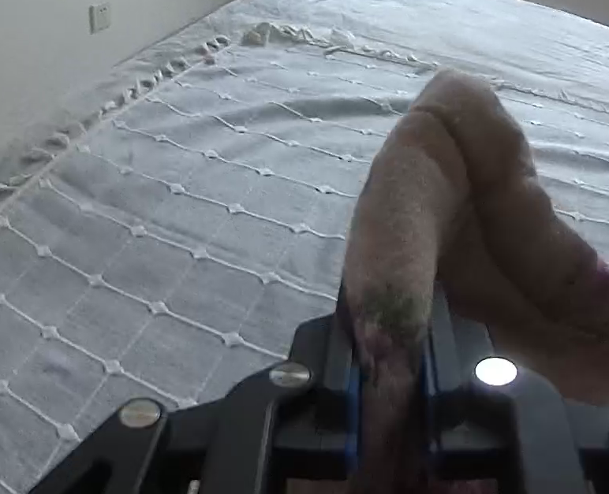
> Where in the image do you see the grey-blue bedspread, and how far from the camera (in millimeters)?
(172, 230), 472 millimetres
> Range to the spot at pixel (229, 117)?
Around 620 millimetres.
